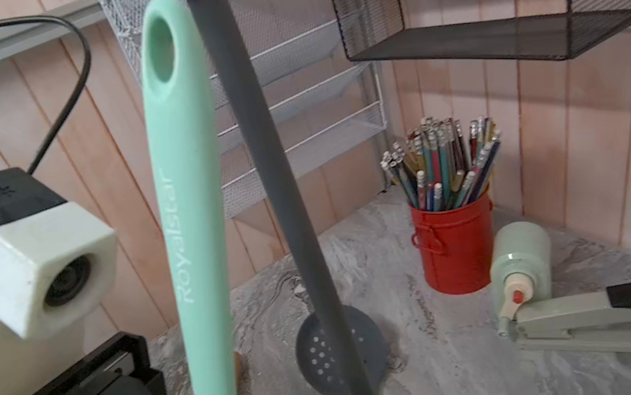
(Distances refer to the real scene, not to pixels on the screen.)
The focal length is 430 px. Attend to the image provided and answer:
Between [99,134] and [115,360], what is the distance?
55.1 centimetres

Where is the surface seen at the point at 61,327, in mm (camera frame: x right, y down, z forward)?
(-82, 39, 132)

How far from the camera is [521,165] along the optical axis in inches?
25.45

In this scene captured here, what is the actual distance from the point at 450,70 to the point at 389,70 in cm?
12.8

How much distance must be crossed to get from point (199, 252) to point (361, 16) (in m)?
0.60

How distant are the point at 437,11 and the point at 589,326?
45.9 centimetres

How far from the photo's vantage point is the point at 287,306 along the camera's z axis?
633 mm

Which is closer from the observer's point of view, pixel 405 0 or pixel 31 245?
pixel 31 245

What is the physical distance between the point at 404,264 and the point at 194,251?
1.781ft

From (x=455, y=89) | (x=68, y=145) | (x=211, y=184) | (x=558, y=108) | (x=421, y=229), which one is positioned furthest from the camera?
(x=455, y=89)

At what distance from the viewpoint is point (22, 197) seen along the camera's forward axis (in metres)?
0.14

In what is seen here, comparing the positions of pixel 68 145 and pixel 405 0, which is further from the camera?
pixel 405 0

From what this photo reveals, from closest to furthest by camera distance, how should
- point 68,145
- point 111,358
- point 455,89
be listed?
point 111,358 → point 68,145 → point 455,89

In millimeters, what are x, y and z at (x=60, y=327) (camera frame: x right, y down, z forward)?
(-82, 39, 132)

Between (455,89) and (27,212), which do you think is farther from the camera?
(455,89)

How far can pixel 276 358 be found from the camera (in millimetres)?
548

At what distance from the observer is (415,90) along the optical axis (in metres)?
0.78

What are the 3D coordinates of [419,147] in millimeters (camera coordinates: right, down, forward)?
(117, -52, 502)

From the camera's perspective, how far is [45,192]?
0.474 ft

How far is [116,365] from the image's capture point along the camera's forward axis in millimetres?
179

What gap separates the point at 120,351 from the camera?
0.618 ft

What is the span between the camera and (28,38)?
0.57 meters

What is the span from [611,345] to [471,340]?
128 mm
